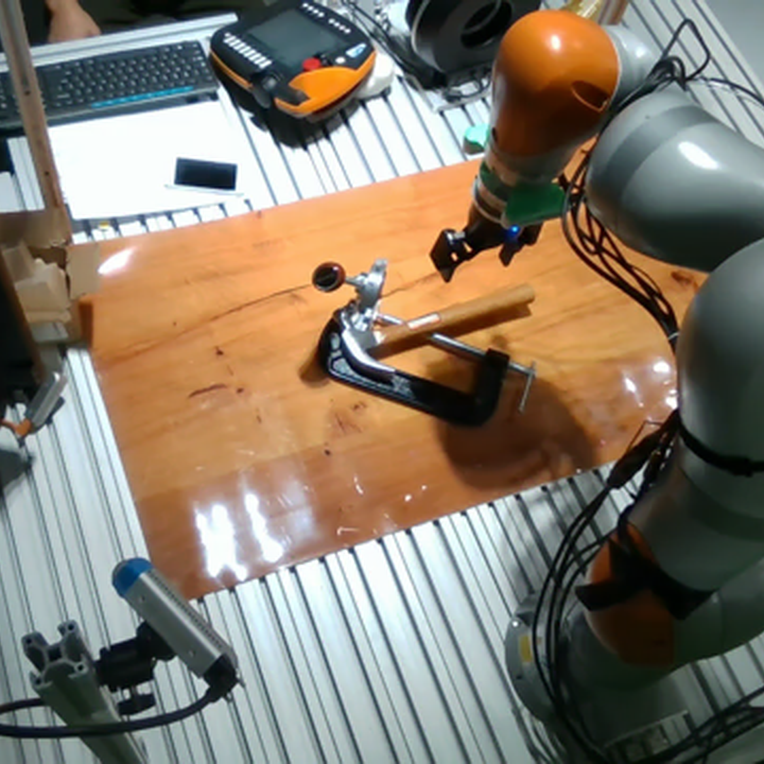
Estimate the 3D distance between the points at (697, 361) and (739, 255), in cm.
8.8
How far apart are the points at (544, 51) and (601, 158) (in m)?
0.14
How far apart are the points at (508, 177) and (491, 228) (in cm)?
10.6
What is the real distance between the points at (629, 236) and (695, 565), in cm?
31.1
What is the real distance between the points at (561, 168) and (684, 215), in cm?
27.7
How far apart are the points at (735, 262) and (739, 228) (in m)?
0.10
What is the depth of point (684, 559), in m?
0.90
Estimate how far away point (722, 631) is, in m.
0.95
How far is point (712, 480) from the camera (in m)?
0.85
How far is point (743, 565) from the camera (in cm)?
88.6
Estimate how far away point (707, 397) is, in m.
0.76
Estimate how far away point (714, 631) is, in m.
0.95
